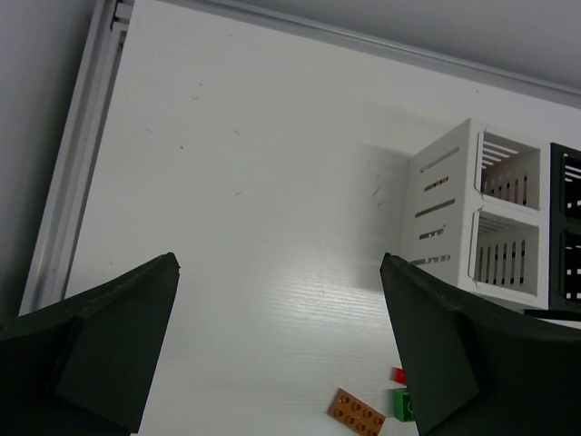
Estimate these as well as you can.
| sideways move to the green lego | 135 millimetres right |
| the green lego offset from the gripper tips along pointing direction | 18 millimetres |
